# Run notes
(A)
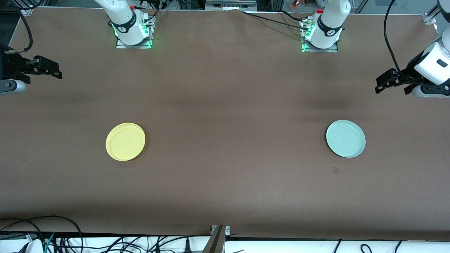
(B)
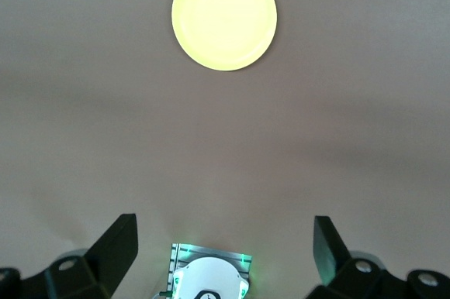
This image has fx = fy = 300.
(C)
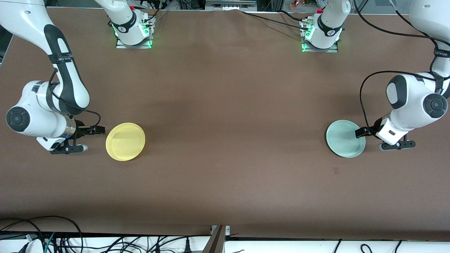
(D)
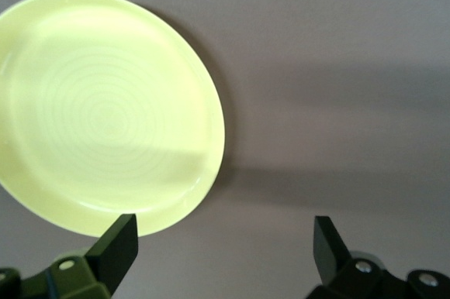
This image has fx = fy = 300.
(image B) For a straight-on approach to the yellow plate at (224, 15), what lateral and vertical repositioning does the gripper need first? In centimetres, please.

left by 2.9 centimeters and up by 19.2 centimeters

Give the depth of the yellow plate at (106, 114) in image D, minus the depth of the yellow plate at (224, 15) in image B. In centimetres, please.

-31.6 centimeters

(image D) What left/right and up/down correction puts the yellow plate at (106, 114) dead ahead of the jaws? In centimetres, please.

left by 9.6 centimeters and up by 5.2 centimeters

